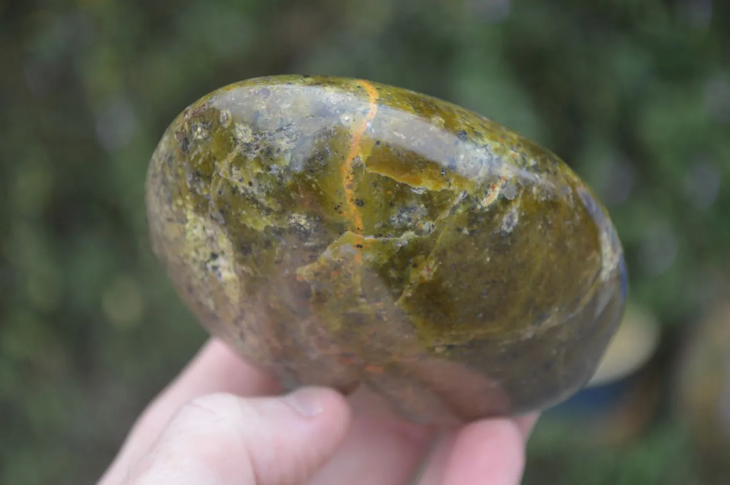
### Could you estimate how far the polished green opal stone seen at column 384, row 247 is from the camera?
19.4 cm

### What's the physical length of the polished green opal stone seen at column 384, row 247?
10.0 cm

